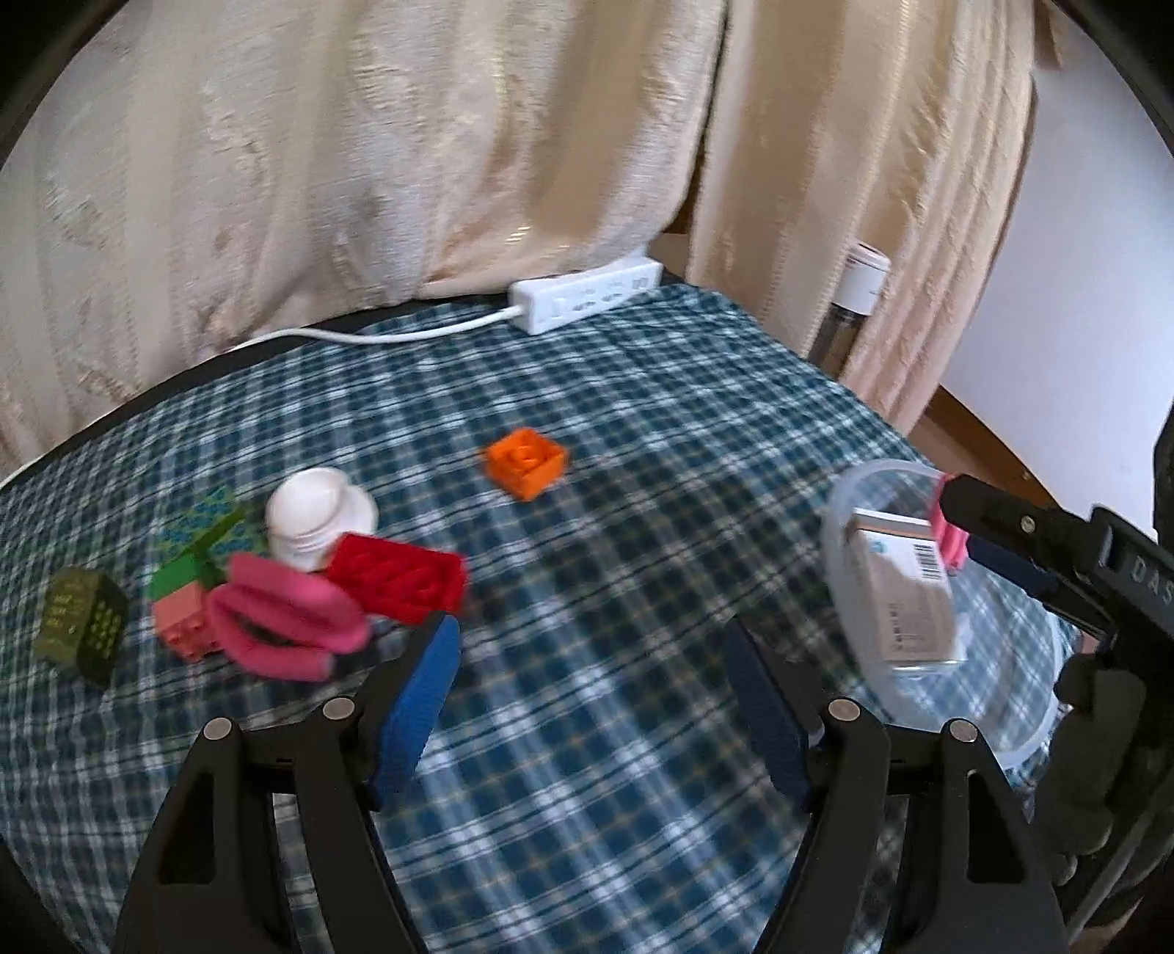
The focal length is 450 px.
Between the white cap at <866, 269> and the orange block at <523, 461>, the one that comes first in depth is the orange block.
The z-distance from the camera to the white power strip at <552, 303> is 37.5 cm.
The true width of the orange block at <523, 461> is 3.9 cm.
In camera coordinates, the red block at <401, 581> has a depth of 18.6 cm.
